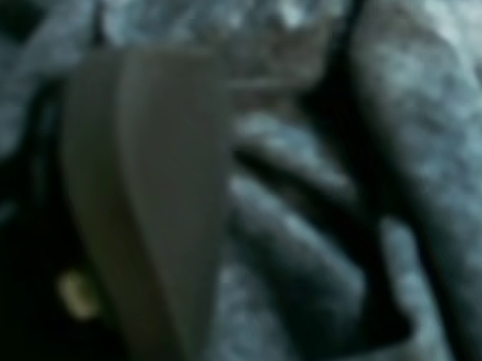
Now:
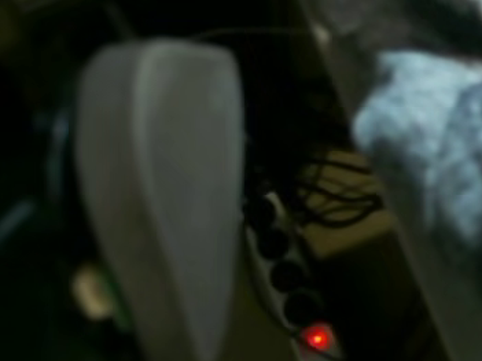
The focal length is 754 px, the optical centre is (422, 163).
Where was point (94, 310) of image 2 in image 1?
on the gripper
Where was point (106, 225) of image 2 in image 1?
on the gripper
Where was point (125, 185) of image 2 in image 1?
on the gripper
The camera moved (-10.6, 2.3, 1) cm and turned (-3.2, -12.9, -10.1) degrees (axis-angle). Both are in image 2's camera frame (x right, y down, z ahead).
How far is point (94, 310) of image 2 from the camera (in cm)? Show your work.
Match in image 1: it moves with the camera, so can't triangulate
Estimated depth: about 8.3 cm
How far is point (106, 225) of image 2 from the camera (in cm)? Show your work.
Match in image 1: it moves with the camera, so can't triangulate
Estimated depth: about 7.8 cm
